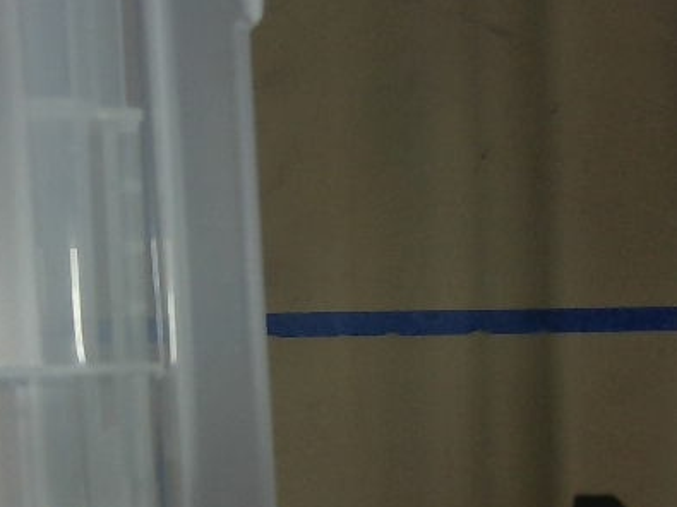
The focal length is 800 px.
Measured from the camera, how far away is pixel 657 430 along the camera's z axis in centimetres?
34.2

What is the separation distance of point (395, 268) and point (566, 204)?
73 mm

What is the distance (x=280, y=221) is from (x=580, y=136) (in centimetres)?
12.3

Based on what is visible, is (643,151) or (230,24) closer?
(230,24)

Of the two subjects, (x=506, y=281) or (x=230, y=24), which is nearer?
(x=230, y=24)

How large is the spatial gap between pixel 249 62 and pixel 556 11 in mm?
121

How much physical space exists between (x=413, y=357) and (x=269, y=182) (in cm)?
9.1

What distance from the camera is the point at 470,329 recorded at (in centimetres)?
32.7

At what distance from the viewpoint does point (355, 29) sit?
0.31 meters

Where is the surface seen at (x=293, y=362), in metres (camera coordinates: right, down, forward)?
(-0.018, 0.044, 0.320)

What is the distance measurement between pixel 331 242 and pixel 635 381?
13.7 centimetres

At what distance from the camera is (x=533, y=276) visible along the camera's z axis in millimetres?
328

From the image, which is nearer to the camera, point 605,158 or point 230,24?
point 230,24

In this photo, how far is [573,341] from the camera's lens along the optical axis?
33.3 centimetres

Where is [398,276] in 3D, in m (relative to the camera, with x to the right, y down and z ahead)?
(0.024, 0.009, 0.321)

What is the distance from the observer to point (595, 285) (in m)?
0.33

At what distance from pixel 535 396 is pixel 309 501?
0.332 feet

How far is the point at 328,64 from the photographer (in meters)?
0.31

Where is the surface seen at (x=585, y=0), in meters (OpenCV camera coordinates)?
(0.096, -0.099, 0.318)

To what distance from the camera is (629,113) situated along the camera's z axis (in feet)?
1.07

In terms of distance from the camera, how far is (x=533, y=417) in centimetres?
33.5
